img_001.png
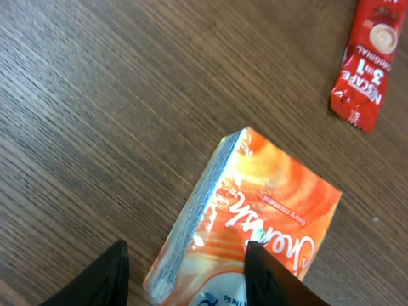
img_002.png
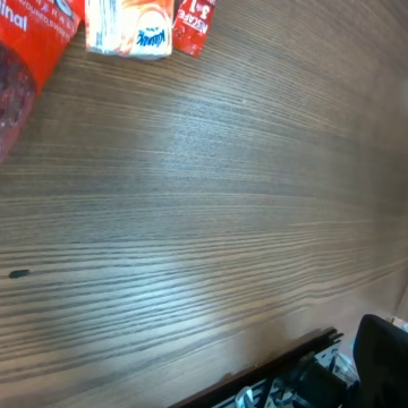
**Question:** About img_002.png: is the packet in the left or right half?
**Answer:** left

